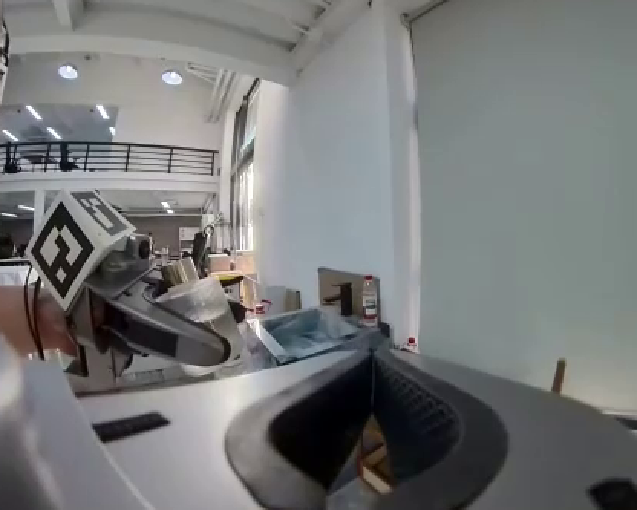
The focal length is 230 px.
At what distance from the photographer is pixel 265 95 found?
113.80 inches

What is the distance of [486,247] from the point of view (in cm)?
83.4

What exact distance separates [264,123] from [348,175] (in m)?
2.242

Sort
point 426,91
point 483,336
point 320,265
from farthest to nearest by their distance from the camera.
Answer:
point 320,265 → point 426,91 → point 483,336

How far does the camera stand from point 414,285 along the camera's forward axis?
1.125 m

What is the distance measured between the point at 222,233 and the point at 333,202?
512.4cm

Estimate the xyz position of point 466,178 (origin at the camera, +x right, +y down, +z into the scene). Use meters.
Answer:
(0.667, -0.353, 0.885)

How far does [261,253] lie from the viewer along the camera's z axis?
3092mm

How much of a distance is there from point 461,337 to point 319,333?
815 millimetres

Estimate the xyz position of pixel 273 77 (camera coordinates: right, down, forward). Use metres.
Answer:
(-0.513, -1.698, 1.934)

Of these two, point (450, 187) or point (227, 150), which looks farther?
point (227, 150)

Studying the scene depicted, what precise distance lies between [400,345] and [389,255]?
468 mm

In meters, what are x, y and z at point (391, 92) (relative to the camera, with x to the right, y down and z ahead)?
(0.352, -0.865, 1.019)

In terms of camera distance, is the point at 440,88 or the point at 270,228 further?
the point at 270,228

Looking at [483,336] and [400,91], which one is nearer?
[483,336]

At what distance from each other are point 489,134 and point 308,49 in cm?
179.5

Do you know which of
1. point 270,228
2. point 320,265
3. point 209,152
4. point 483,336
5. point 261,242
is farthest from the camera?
point 209,152

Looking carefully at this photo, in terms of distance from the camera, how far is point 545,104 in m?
0.526

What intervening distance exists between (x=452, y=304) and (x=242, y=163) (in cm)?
530.3

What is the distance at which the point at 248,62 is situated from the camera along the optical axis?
5.557ft

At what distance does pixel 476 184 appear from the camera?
0.844 m

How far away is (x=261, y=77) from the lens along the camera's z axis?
192.4 centimetres

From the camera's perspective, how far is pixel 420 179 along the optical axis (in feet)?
3.638
